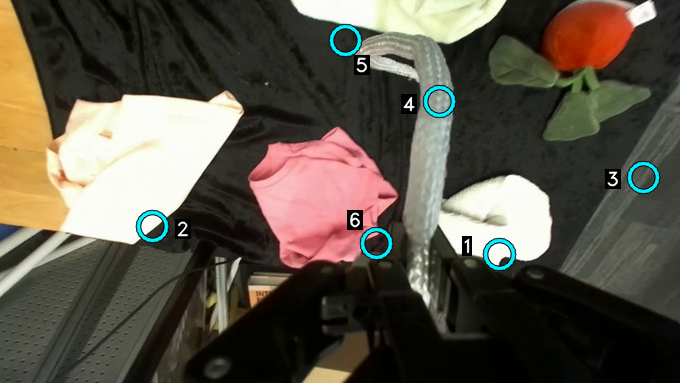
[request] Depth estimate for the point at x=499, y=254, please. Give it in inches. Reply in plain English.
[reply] That's 23.5 inches.
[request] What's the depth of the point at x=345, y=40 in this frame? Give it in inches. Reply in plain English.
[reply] Depth: 18.9 inches.
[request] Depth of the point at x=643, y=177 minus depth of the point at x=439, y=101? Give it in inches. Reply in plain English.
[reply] 45.2 inches farther.
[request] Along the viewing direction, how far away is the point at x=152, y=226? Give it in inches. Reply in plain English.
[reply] Close to 23.4 inches.
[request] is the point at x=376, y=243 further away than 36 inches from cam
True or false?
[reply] False
